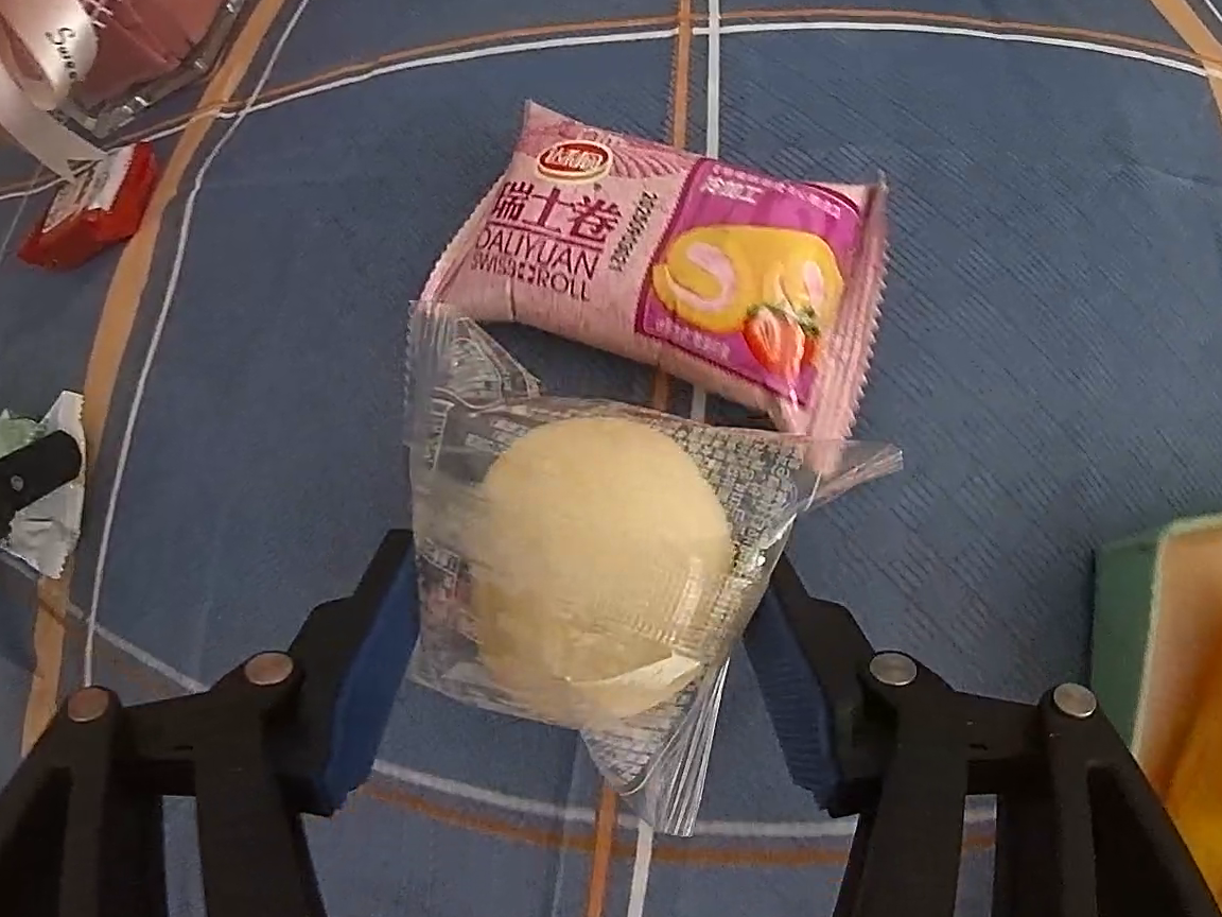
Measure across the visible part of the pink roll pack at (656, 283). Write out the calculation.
True span ≈ 4.7 cm
Opposite edges: (637, 359), (690, 153)
Span in pixels = √((690 − 637)² + (359 − 153)²) = 213 px
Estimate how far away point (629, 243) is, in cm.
13.6
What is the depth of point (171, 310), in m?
0.215
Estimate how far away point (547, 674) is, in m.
0.105
